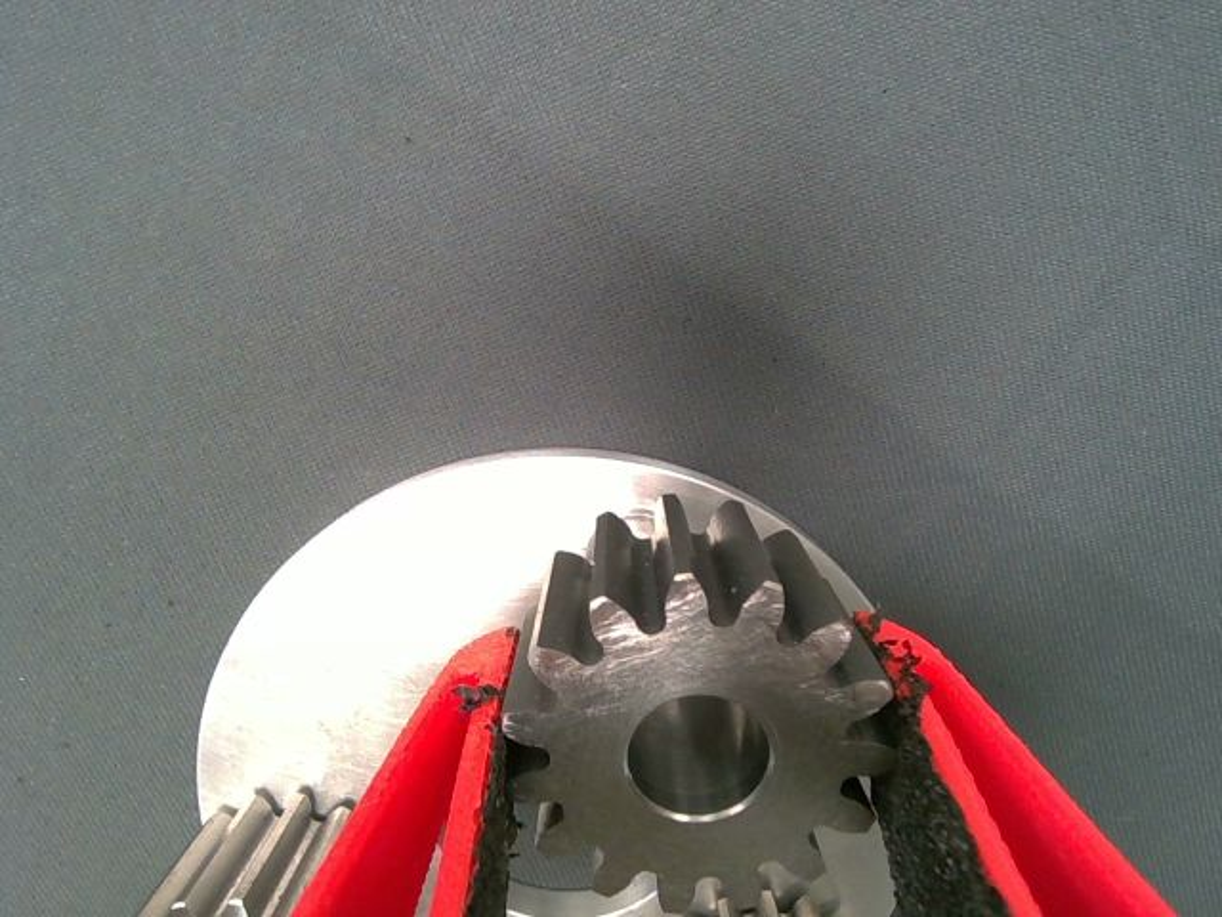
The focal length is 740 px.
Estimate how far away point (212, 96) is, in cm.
11.5
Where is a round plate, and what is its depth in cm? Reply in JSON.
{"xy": [440, 562], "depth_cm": 12.7}
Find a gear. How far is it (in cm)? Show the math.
Location: (715, 686)
Edge pixels: (528, 658), (893, 759)
Apparent span = √((893 − 528)² + (759 − 658)²) = 379 px
Real span ≈ 3.9 cm
Depth = focal length × real span / apparent span = 740 × 3.9 / 379 = 7.6 cm
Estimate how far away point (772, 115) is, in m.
0.119
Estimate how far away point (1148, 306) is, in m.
0.128
